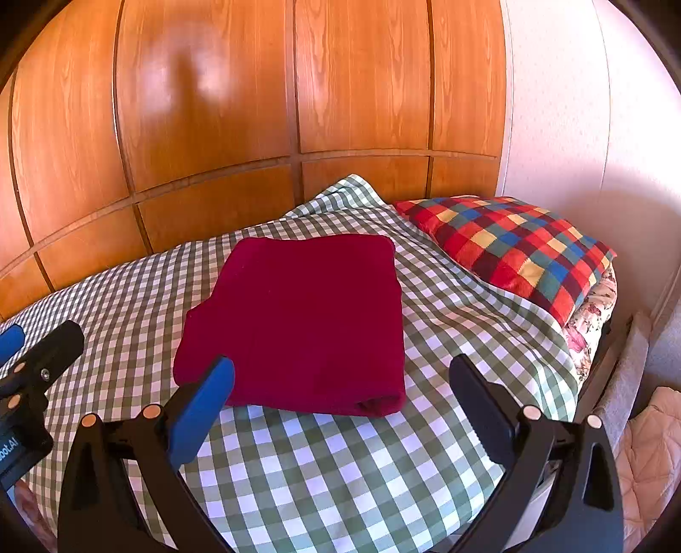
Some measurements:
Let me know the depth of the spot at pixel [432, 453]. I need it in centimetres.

18.1 cm.

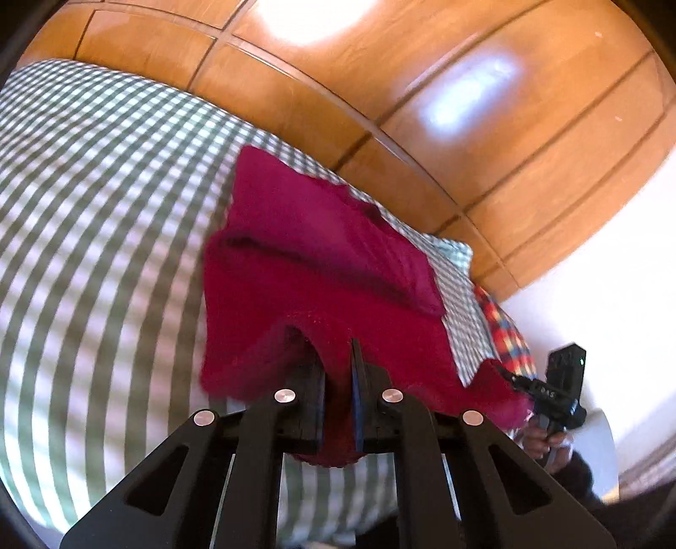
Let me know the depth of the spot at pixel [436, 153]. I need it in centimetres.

56.3 cm.

